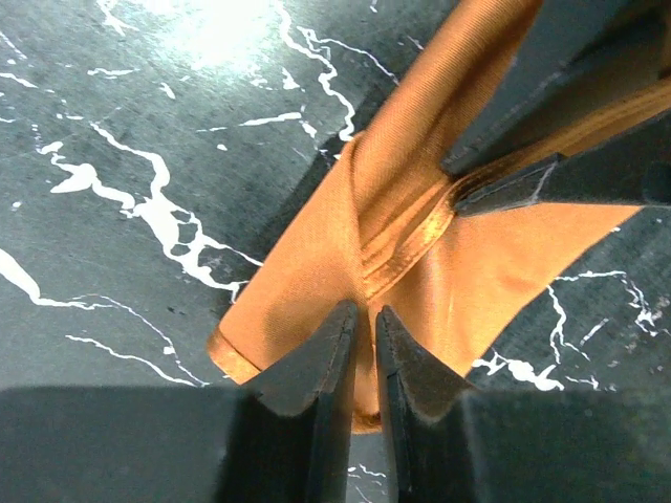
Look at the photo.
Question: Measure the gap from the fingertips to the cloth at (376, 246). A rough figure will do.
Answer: about 2 cm

